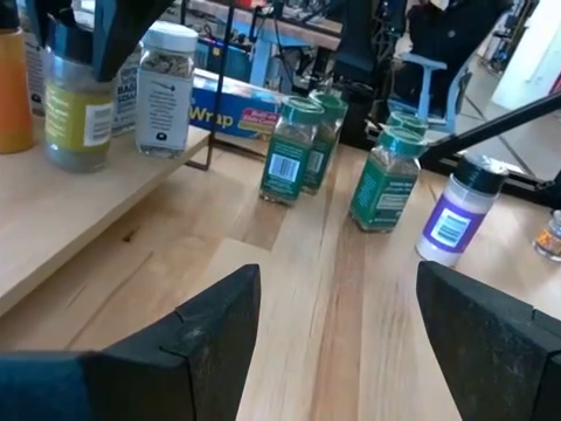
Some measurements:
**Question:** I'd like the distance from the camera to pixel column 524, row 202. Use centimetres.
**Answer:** 58.7 cm

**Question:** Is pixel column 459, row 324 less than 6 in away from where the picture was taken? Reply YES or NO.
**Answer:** YES

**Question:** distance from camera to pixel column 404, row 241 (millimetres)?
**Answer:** 408 mm

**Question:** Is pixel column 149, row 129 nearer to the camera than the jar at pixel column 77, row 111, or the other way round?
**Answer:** the jar at pixel column 77, row 111

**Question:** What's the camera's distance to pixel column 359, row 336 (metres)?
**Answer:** 0.281 m

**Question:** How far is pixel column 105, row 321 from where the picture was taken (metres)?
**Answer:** 0.247 m

